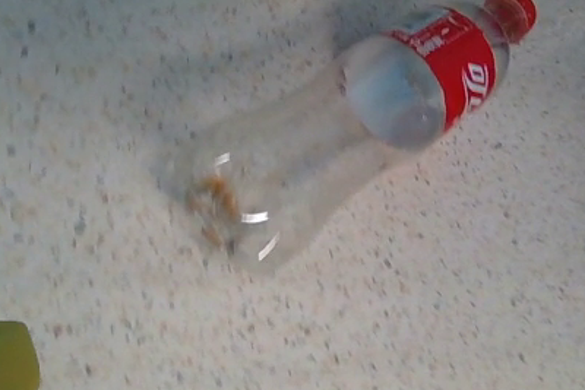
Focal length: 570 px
Q: How far should the end effector advance along its axis to be level with the red-labelled bottle at pixel 261,178? A rough figure will do. Spell it out.
A: Seventeen centimetres
Q: Left or right of the claw is the red-labelled bottle at pixel 261,178?
A: Left
